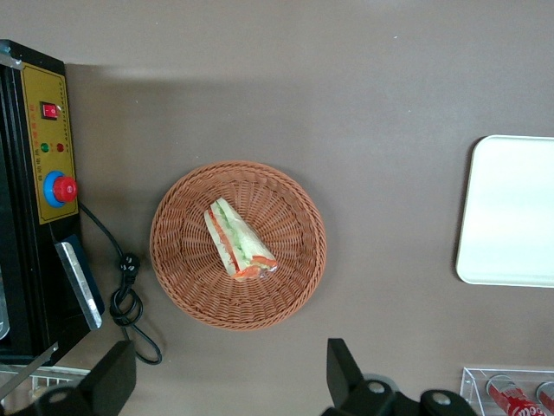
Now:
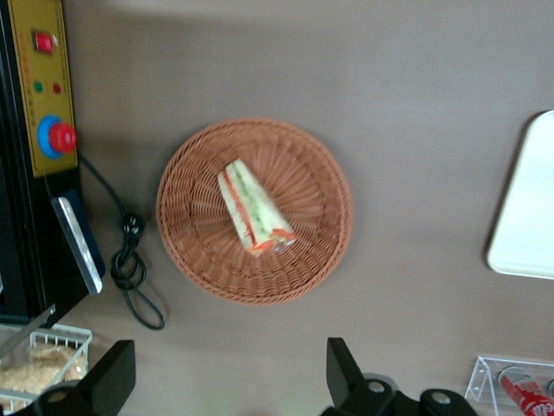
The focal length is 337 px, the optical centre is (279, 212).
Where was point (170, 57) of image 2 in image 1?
[157, 115]
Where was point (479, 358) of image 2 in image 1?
[464, 369]
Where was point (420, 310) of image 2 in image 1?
[402, 326]
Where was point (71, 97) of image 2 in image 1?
[72, 154]
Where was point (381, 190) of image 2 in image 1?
[351, 215]
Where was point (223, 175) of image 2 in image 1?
[208, 212]
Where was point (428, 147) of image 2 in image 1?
[388, 175]
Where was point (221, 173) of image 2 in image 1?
[206, 211]
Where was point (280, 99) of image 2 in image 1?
[254, 143]
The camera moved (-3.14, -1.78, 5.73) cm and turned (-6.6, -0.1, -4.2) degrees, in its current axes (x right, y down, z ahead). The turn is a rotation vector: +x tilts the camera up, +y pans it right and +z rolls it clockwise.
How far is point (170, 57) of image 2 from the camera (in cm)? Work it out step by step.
Match in image 1: (157, 115)
Lens distortion: small
Without the rotation = (157, 115) rotated by (6.6, 0.1, 4.2) degrees = (162, 62)
Parallax in x = 162 - 170 = -8 px, too small to triangulate
Depth: about 49.6 cm
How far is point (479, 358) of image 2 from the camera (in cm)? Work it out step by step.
Match in image 1: (464, 369)
Lens distortion: small
Without the rotation = (464, 369) rotated by (6.6, 0.1, 4.2) degrees = (446, 336)
Parallax in x = 446 - 479 = -33 px
Pixels from centre = 446 - 279 = 167 px
Depth = (focal length * move right - pixels from centre * move ahead) / parallax = (337 * (-3.14) - 167 * 5.73) / (-33) = (-1058.18 - 956.91) / (-33) = -2015.09 / (-33) = 61.1 cm
